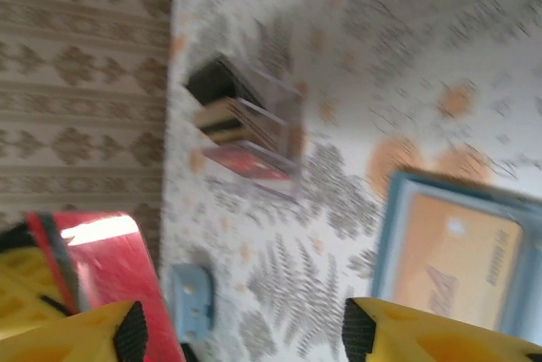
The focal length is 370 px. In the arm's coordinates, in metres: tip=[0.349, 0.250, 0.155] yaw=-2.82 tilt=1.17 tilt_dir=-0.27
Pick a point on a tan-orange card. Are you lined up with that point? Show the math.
Tan-orange card: pixel (460, 250)
Where the gripper would land if lowered vertically: (529, 270)
Offset right in the picture ≈ -0.028 m
Offset up in the picture ≈ 0.006 m
Picture right, in the arm's axes = (cos(yaw), sin(yaw)) = (cos(-2.82), sin(-2.82)) = (-0.949, -0.316)
Picture up, in the arm's axes = (-sin(yaw), cos(yaw)) = (0.316, -0.949)
Move = offset right · picture right + offset up · picture up = -0.028 · (-0.949, -0.316) + 0.006 · (0.316, -0.949) = (0.028, 0.003) m
New position = tip + move = (0.349, 0.250) + (0.028, 0.003) = (0.377, 0.253) m
Distance to move = √(0.028² + 0.003²) = 0.028 m
Lined up (within 0.02 m)? 0.028 ≥ 0.02, so no
